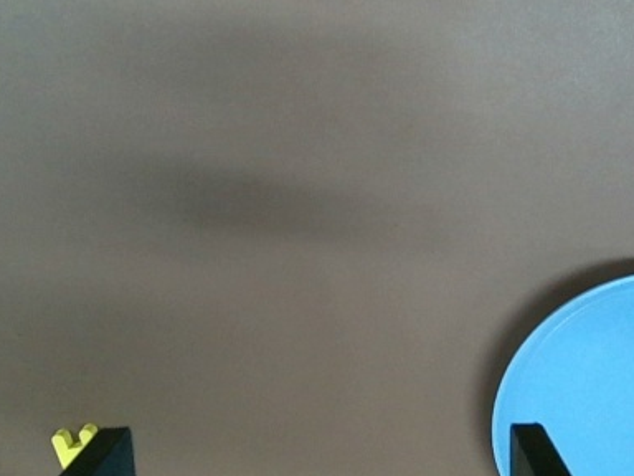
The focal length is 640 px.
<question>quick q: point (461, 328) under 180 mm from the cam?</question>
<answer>no</answer>
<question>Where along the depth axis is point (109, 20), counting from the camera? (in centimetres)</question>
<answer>Looks like 36.6 cm.</answer>
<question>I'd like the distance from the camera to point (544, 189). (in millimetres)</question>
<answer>Roughly 356 mm.</answer>
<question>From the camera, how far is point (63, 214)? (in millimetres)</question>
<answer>Point (63, 214) sits about 405 mm away.</answer>
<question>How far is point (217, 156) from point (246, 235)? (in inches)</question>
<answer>roughly 2.0 in</answer>
